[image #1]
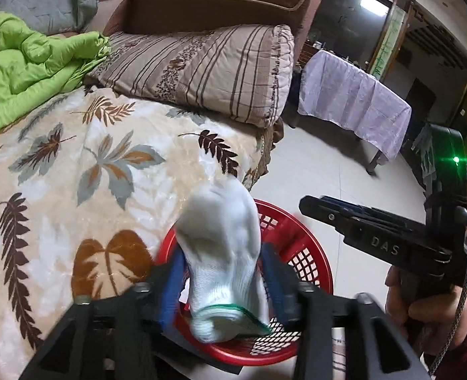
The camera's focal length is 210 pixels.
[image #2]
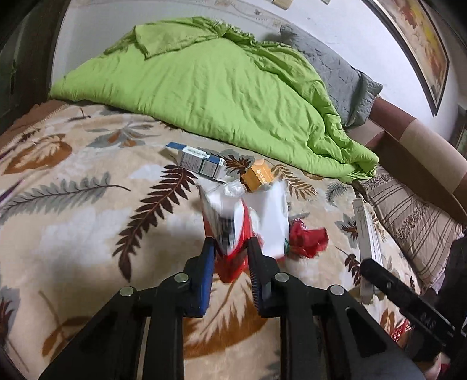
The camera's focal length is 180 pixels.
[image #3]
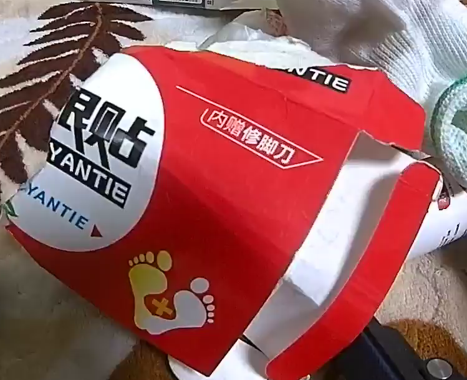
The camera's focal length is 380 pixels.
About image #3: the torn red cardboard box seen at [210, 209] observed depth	7.3 cm.
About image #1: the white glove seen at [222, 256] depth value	9.4 cm.
